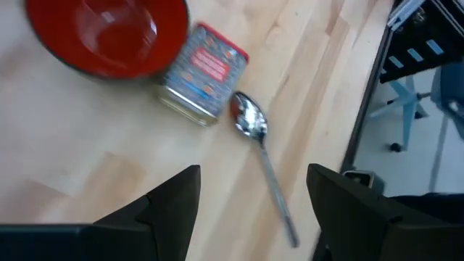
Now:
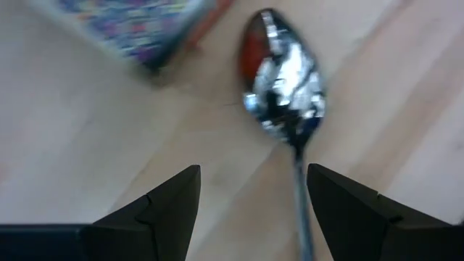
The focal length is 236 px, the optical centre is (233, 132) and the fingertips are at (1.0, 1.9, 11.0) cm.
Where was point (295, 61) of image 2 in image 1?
[251, 109]
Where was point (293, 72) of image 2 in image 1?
[252, 113]
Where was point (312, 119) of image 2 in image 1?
[263, 130]
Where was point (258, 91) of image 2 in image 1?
[240, 123]
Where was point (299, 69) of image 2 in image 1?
[253, 112]
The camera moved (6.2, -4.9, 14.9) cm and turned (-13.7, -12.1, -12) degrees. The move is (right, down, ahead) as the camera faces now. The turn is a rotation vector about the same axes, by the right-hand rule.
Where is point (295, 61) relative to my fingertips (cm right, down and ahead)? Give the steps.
In image 1: (251, 109)
Lens distortion: small, but the shift is too small to rely on once the turn is undone
Depth ≈ 10.9 cm
Right of the camera = (x - centre x) · depth / focal length = (295 - 233) · 10.9 / 236 = 2.9 cm
Down from the camera = (y - centre y) · depth / focal length = (61 - 132) · 10.9 / 236 = -3.3 cm
From the fingertips = (right, down, depth) - fingertips = (2.9, -3.3, 10.9) - (1.0, 1.9, 11.0) = (1.9, -5.2, -0.1) cm
Between the fingers? no
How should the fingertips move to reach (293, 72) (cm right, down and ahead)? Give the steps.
In image 1: (252, 113)
Lens distortion: small, but the shift is too small to rely on once the turn is undone
Depth ≈ 10.9 cm
Right of the camera = (x - centre x) · depth / focal length = (293 - 233) · 10.9 / 236 = 2.8 cm
Down from the camera = (y - centre y) · depth / focal length = (72 - 132) · 10.9 / 236 = -2.8 cm
From the fingertips = (right, down, depth) - fingertips = (2.8, -2.8, 10.9) - (1.0, 1.9, 11.0) = (1.8, -4.7, -0.1) cm
Between the fingers? no
